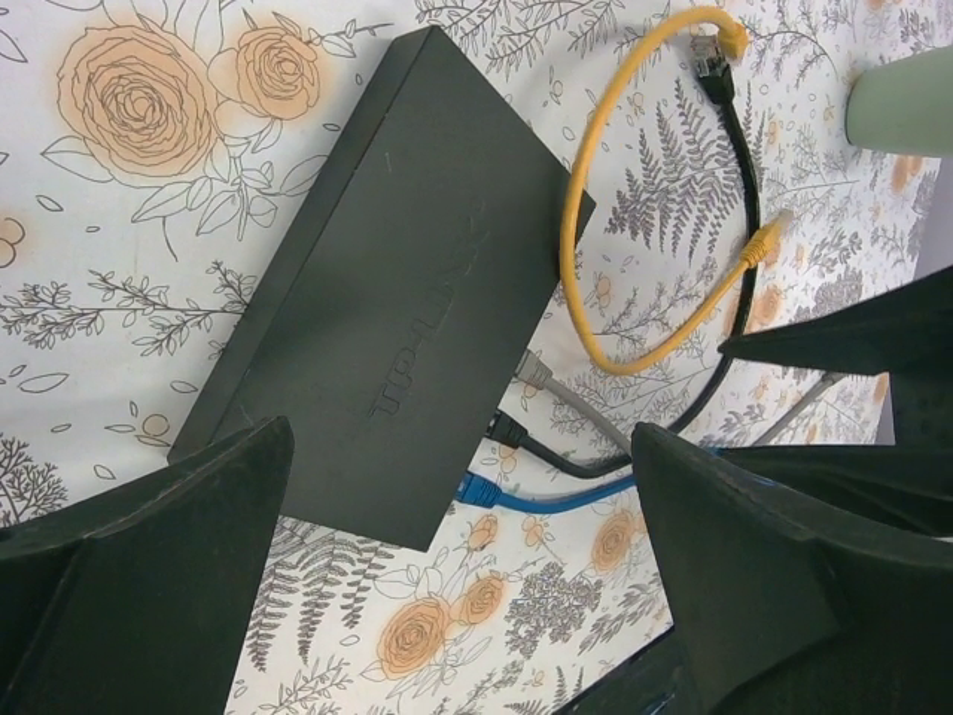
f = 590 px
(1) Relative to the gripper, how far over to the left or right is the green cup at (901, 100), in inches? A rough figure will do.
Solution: 12in to the right to line up with the green cup at (901, 100).
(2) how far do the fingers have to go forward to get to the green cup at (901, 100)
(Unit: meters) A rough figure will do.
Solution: 0.31m or so.
